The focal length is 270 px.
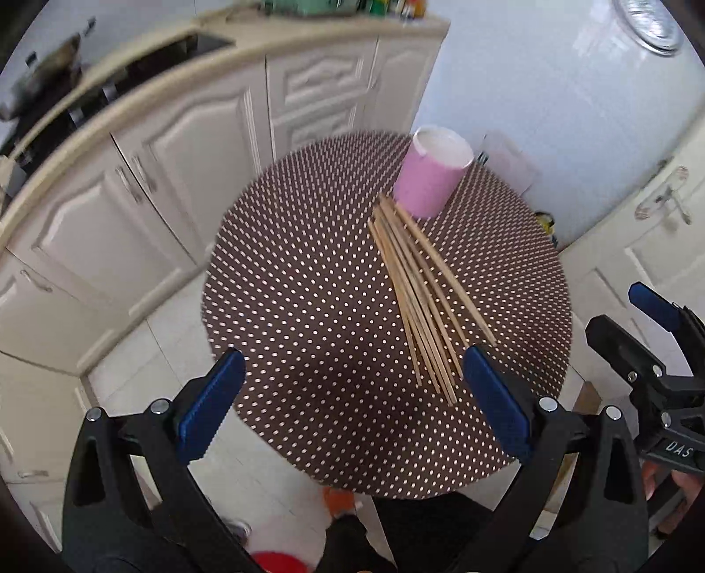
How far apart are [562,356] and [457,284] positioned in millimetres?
229

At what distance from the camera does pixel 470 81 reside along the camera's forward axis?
83.1 centimetres

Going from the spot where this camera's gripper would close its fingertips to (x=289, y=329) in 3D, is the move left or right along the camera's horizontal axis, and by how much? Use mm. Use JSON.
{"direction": "left", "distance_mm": 72}

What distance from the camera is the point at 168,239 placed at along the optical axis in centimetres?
68.8

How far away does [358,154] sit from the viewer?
16.42 inches

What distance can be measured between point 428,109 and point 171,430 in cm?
138.0

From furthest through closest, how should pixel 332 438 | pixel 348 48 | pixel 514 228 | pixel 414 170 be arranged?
pixel 348 48 > pixel 514 228 > pixel 414 170 > pixel 332 438

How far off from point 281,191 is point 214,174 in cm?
44.2

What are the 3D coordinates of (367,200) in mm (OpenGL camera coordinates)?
(18, 104, -377)

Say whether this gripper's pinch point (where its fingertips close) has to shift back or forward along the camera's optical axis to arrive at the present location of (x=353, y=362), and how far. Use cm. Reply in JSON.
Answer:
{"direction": "forward", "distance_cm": 15.3}

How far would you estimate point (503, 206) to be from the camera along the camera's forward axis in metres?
0.425

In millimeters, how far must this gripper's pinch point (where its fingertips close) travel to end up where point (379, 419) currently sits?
180

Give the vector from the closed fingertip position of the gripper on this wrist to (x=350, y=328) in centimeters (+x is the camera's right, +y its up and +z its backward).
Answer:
(-0.5, -2.6, -16.8)

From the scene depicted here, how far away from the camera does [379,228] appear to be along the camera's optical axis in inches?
13.98

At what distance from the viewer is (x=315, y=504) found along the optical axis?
72.4 cm

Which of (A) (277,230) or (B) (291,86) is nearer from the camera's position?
(A) (277,230)

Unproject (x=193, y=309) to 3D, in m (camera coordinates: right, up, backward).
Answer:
(-0.636, -0.139, -0.930)

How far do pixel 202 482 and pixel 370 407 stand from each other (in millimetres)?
969

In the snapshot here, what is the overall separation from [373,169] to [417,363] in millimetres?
294

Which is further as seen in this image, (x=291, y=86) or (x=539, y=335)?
(x=291, y=86)

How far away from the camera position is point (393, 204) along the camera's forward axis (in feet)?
1.236

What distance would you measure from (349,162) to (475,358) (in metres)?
0.372

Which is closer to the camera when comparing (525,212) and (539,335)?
(539,335)

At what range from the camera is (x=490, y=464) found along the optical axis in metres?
0.246

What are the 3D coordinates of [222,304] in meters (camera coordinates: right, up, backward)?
(-0.153, -0.036, -0.287)

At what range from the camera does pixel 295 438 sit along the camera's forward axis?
9.53 inches

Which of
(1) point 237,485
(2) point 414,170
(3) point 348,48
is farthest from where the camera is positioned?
(1) point 237,485
